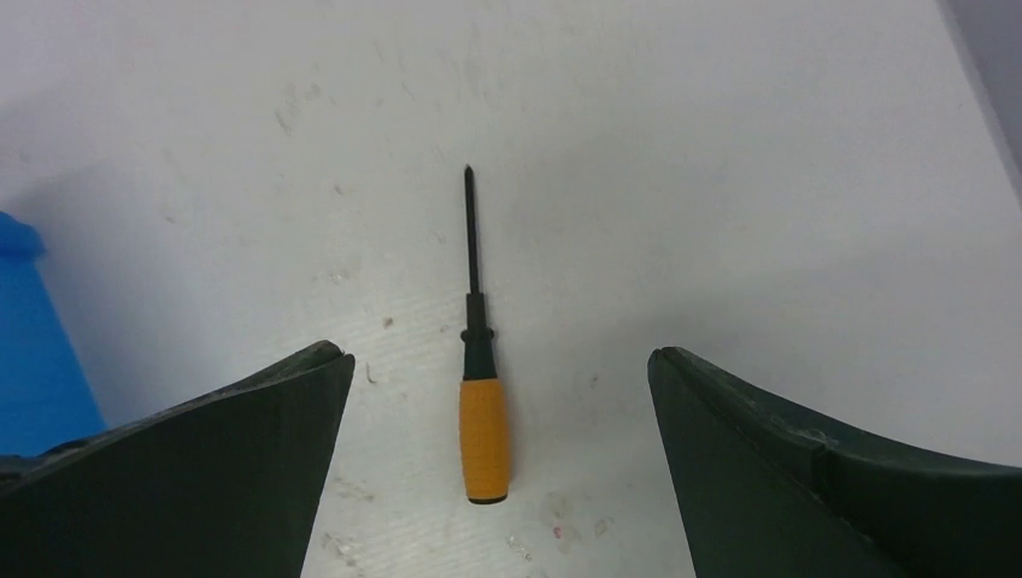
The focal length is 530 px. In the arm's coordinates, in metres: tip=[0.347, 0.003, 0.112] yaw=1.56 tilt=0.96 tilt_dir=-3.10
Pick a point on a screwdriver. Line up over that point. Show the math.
Screwdriver: at (480, 403)
Spot straight below the gripper: (516, 345)
Gap right in the picture ~ -0.015 m
Gap up in the picture ~ -0.026 m
Picture right, in the arm's axes = (cos(yaw), sin(yaw)) = (cos(1.56), sin(1.56)) = (0.011, 1.000)
Picture up, in the arm's axes = (-sin(yaw), cos(yaw)) = (-1.000, 0.011)
Move = gap right * picture right + gap up * picture up = -0.015 * (0.011, 1.000) + (-0.026) * (-1.000, 0.011) = (0.026, -0.015) m
Target = tip + move = (0.347, 0.003) + (0.026, -0.015) = (0.373, -0.012) m
Length of the move = sqrt(0.026**2 + (-0.015)**2) = 0.030 m
Already lined up (within 0.02 m)? 0.030 >= 0.02, so no
